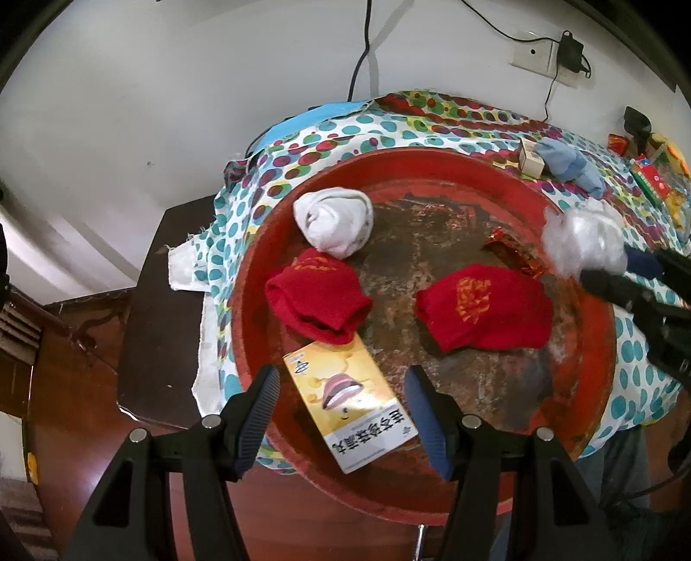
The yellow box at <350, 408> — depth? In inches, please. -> 5.8 inches
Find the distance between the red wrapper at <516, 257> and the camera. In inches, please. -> 7.7 inches
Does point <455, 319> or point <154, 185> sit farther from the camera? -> Point <154, 185>
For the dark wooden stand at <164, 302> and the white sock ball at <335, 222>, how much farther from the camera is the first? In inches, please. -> 9.6 inches
